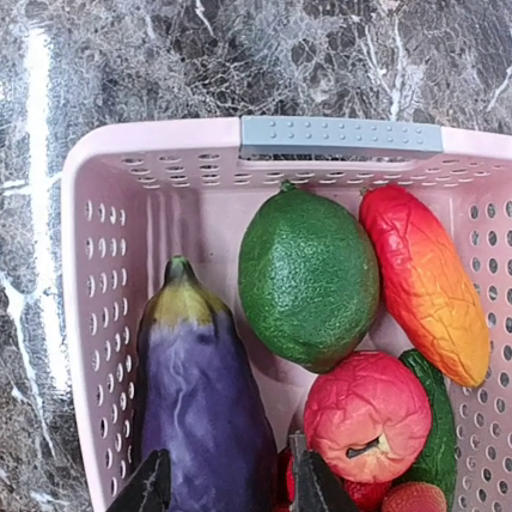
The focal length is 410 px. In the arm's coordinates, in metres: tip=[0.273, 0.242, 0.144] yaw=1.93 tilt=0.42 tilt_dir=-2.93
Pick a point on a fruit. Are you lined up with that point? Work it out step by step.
Fruit: pixel (309, 273)
Spot straight below the gripper: (223, 382)
Gap right in the picture ≈ 0.035 m
Gap up in the picture ≈ 0.045 m
Picture right, in the arm's axes = (cos(yaw), sin(yaw)) = (cos(1.93), sin(1.93)) = (-0.352, 0.936)
Picture up, in the arm's axes = (-sin(yaw), cos(yaw)) = (-0.936, -0.352)
Move = gap right × picture right + gap up × picture up = 0.035 × (-0.352, 0.936) + 0.045 × (-0.936, -0.352) = (-0.054, 0.017) m
New position = tip + move = (0.273, 0.242) + (-0.054, 0.017) = (0.219, 0.259) m
Distance to move = √((-0.054)² + 0.017²) = 0.057 m
Lined up (within 0.02 m)? 0.057 ≥ 0.02, so no
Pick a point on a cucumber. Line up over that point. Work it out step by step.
Cucumber: pixel (433, 467)
Spot straight below the gripper: (223, 382)
Gap right in the picture ≈ 0.119 m
Gap up in the picture ≈ -0.069 m
Picture right, in the arm's axes = (cos(yaw), sin(yaw)) = (cos(1.93), sin(1.93)) = (-0.352, 0.936)
Picture up, in the arm's axes = (-sin(yaw), cos(yaw)) = (-0.936, -0.352)
Move = gap right × picture right + gap up × picture up = 0.119 × (-0.352, 0.936) + (-0.069) × (-0.936, -0.352) = (0.023, 0.136) m
New position = tip + move = (0.273, 0.242) + (0.023, 0.136) = (0.296, 0.378) m
Distance to move = √(0.023² + 0.136²) = 0.138 m
Lined up before the move (within 0.02 m)? 0.138 ≥ 0.02, so no
